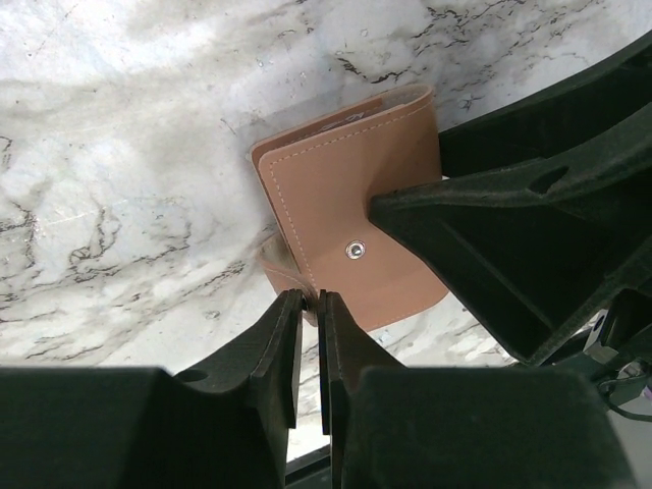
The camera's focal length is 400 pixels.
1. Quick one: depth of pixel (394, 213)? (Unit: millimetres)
That's 146 millimetres.
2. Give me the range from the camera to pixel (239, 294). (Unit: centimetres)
That's 19.3 centimetres.
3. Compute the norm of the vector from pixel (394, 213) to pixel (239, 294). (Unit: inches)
Close to 3.5 inches.
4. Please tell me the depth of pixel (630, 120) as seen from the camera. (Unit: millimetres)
Around 80 millimetres.
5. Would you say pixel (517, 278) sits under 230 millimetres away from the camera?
Yes.
